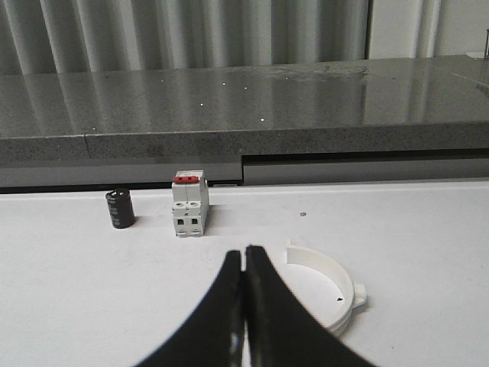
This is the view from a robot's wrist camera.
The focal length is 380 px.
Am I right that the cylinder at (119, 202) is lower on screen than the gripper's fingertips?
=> no
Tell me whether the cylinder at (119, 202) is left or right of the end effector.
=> left
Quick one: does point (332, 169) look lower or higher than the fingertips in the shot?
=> higher
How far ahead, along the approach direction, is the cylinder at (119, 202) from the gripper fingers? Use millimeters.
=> 344
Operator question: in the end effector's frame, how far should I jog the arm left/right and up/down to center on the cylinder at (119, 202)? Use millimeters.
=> left 163, then down 133
